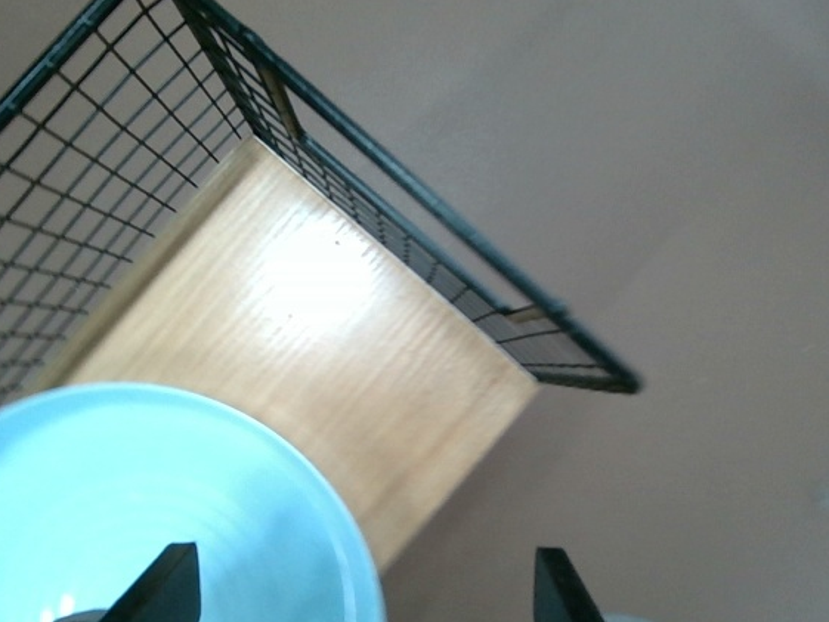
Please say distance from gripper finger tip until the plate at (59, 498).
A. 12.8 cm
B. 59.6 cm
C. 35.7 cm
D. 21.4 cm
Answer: A
